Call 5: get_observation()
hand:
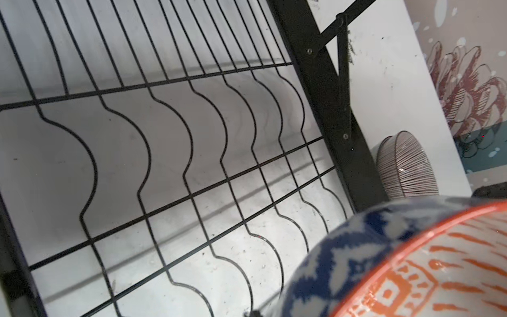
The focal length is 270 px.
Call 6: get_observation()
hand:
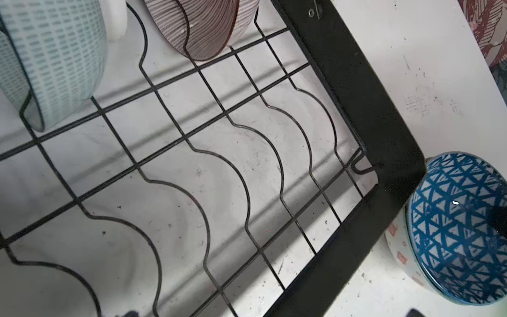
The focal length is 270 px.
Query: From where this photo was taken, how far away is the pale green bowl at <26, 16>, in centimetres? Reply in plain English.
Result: That's 10 cm.
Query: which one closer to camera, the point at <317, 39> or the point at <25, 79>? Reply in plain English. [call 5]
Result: That would be the point at <25, 79>.
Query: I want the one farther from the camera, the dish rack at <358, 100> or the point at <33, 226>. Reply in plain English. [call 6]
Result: The dish rack at <358, 100> lies farther out.
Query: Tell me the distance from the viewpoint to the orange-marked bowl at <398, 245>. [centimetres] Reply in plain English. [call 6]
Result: I'd estimate 22 cm.
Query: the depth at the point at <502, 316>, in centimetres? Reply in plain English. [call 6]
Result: Close to 30 cm.
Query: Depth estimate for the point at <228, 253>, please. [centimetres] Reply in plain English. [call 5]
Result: It's about 23 cm away.
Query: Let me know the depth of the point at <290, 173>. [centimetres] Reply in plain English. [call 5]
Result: Depth: 29 cm.
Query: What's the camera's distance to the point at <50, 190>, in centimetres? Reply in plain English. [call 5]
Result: The camera is 18 cm from the point at <50, 190>.
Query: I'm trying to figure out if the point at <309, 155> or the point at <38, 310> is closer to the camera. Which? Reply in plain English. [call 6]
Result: The point at <38, 310> is closer.
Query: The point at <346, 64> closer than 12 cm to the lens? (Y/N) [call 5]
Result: N
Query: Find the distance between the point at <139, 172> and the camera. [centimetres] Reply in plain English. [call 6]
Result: That's 18 cm.
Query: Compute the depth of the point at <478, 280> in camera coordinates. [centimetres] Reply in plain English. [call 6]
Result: About 22 cm.
